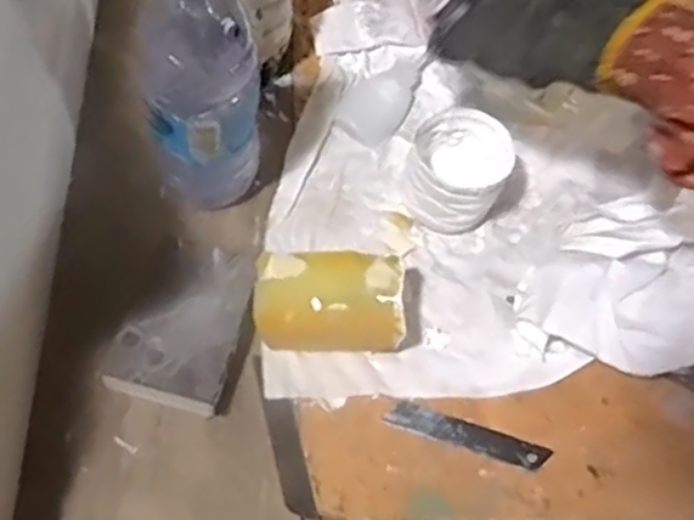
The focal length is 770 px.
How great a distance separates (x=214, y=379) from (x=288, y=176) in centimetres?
16.3

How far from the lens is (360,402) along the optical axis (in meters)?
0.467

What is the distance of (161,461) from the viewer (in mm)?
441

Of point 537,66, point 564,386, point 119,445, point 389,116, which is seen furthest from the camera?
point 389,116

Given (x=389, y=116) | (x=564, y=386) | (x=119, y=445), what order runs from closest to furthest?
(x=119, y=445), (x=564, y=386), (x=389, y=116)

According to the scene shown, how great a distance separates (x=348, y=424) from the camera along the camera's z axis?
1.513 ft

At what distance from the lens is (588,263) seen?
48.9 centimetres

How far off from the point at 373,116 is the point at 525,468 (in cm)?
25.7

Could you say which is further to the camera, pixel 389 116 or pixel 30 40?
pixel 389 116

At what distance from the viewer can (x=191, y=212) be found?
1.691 ft

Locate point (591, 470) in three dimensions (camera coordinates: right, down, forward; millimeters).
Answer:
(146, 126, 468)

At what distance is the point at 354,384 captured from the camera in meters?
0.472

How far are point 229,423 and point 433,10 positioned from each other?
0.893 feet

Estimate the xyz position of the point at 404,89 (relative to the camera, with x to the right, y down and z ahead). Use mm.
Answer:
(41, -123, 557)

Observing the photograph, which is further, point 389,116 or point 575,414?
point 389,116

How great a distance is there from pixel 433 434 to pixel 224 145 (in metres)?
0.213

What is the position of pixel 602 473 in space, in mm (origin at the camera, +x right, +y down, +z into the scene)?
(152, 128, 468)

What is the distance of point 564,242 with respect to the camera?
0.503 m

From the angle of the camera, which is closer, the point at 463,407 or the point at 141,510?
the point at 141,510

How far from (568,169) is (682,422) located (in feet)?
0.615

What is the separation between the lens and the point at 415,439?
461 millimetres

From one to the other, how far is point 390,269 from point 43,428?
22.5 centimetres

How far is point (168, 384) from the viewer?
43.7cm
